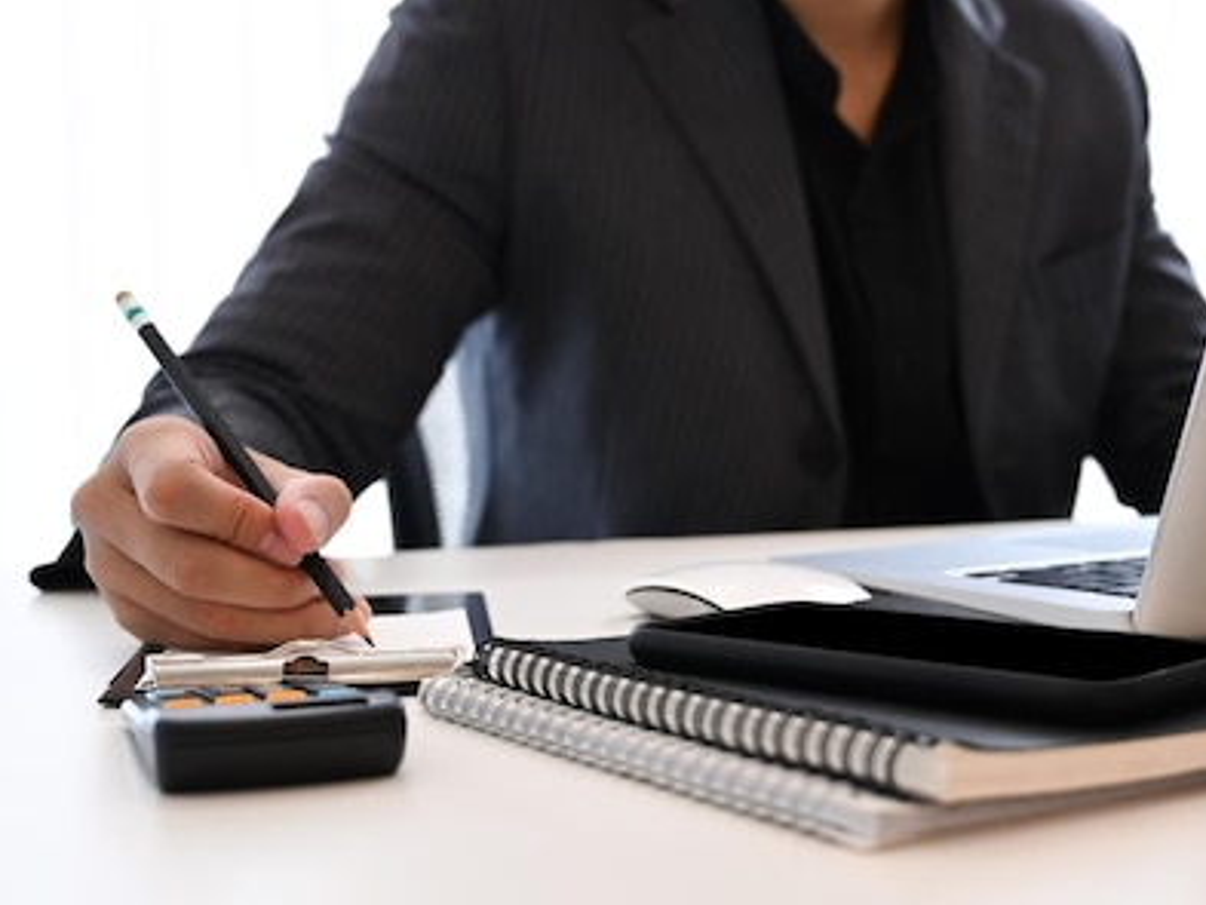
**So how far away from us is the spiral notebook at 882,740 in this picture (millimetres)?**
854mm

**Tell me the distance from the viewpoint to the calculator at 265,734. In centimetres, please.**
92.4cm

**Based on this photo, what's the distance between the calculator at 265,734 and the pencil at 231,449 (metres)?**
0.263m

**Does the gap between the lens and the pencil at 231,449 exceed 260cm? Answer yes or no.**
No

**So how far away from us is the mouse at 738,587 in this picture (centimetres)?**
117.9cm

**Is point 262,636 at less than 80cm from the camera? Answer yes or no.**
No

